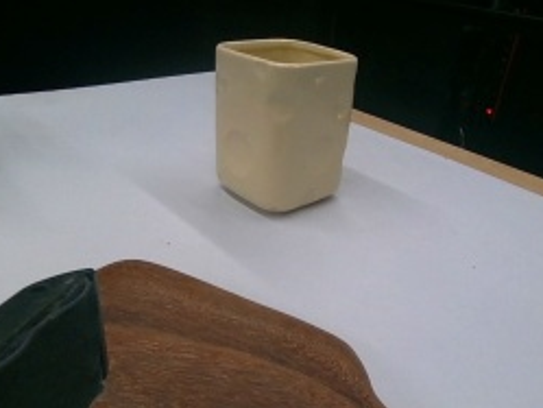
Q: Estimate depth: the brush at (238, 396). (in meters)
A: The brush at (238, 396) sits about 0.162 meters away.
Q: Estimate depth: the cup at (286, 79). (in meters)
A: The cup at (286, 79) sits about 0.298 meters away.
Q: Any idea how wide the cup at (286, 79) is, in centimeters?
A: Best guess: 9.6 centimeters.
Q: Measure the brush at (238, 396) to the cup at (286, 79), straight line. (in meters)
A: 0.209 meters or so.
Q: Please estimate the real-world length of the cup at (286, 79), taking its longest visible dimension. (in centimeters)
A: 13.5 centimeters or so.
